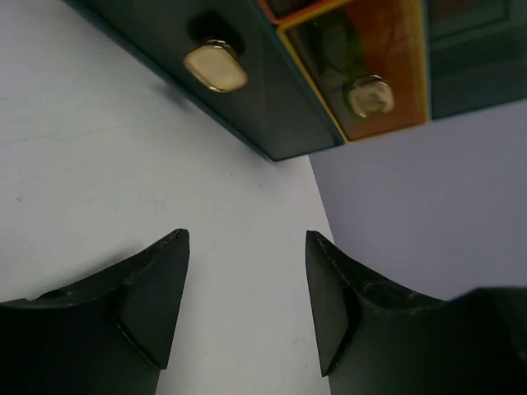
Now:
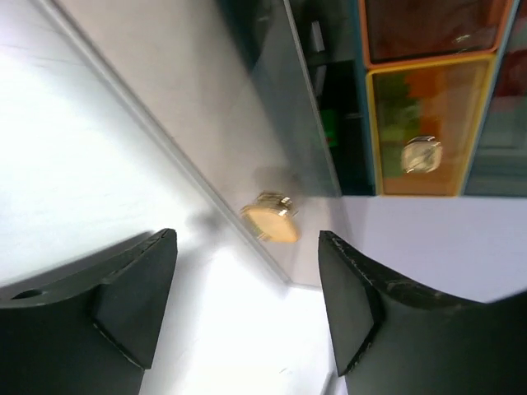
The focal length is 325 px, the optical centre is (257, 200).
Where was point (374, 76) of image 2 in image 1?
[286, 31]
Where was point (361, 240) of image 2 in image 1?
[348, 178]
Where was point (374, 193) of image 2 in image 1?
[338, 142]
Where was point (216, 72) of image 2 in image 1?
[99, 86]
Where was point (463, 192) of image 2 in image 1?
[431, 117]
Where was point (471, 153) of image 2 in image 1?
[426, 78]
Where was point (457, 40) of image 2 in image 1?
out of view
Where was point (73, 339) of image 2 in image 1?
on the gripper
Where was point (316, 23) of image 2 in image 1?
out of view
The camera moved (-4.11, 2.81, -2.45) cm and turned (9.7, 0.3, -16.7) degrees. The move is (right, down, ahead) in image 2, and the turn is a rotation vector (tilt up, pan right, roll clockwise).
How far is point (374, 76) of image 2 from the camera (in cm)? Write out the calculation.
In image 1: (286, 31)
Lens distortion: small
Corrected for the turn = (286, 31) rotated by (-9.7, -0.3, 16.7) degrees = (319, 109)
Parallax in x = 319 - 374 = -55 px
Pixels from centre = 319 - 257 = 62 px
Depth = (focal length · move right - pixels from centre · move ahead) / parallax = (325 · (-4.11) - 62 · (-2.45)) / (-55) = (-1335.75 - (-151.9)) / (-55) = -1183.85 / (-55) = 21.5 cm
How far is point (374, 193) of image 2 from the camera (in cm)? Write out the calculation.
In image 1: (338, 142)
Lens distortion: small
Corrected for the turn = (338, 142) rotated by (-9.7, -0.3, 16.7) degrees = (341, 222)
Parallax in x = 341 - 374 = -33 px
Pixels from centre = 341 - 257 = 84 px
Depth = (focal length · move right - pixels from centre · move ahead) / parallax = (325 · (-4.11) - 84 · (-2.45)) / (-33) = (-1335.75 - (-205.8)) / (-33) = -1129.95 / (-33) = 34.2 cm
